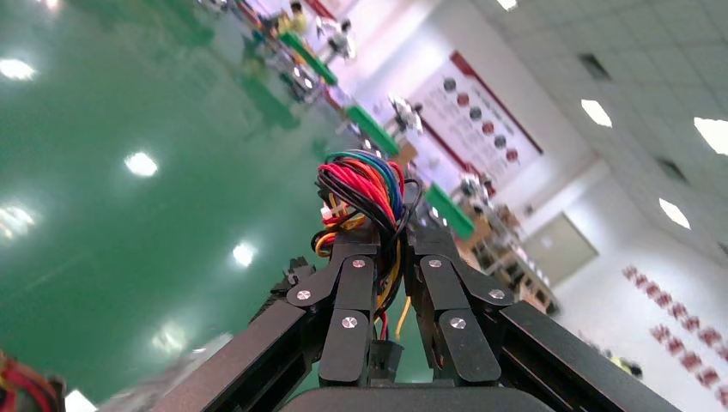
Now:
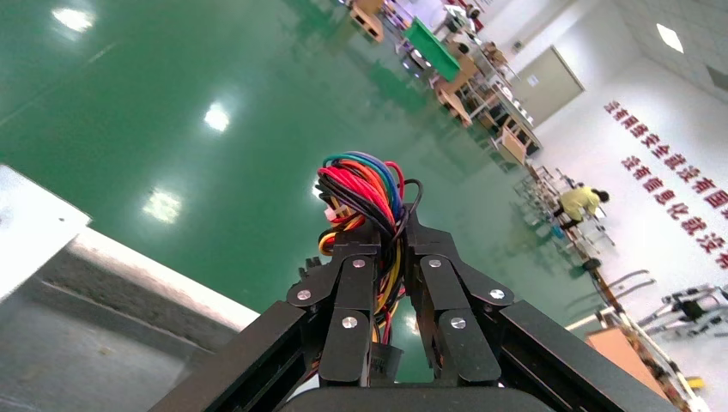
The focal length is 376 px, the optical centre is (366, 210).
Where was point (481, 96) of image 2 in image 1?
[496, 254]
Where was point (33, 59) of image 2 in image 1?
[103, 218]
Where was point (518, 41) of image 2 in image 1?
[530, 206]
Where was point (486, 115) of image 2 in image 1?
[502, 273]
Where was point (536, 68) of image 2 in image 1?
[549, 231]
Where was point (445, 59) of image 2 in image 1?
[460, 220]
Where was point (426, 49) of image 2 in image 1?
[442, 209]
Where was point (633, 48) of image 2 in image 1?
[641, 218]
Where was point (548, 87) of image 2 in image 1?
[562, 249]
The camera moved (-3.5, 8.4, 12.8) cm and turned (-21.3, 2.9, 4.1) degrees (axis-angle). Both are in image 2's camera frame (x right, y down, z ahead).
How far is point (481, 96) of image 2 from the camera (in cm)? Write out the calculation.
In image 1: (496, 254)
Lens distortion: small
With the camera's turn undone = (496, 254) rotated by (21.3, -2.9, -4.1) degrees = (476, 103)
Disparity in y = 103 - 96 = 7 px, too small to triangulate
Estimated depth ≈ 532.6 cm
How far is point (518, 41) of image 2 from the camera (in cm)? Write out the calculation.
In image 1: (530, 206)
Lens distortion: small
With the camera's turn undone = (530, 206) rotated by (21.3, -2.9, -4.1) degrees = (514, 48)
Disparity in y = 48 - 41 = 7 px, too small to triangulate
Estimated depth ≈ 576.9 cm
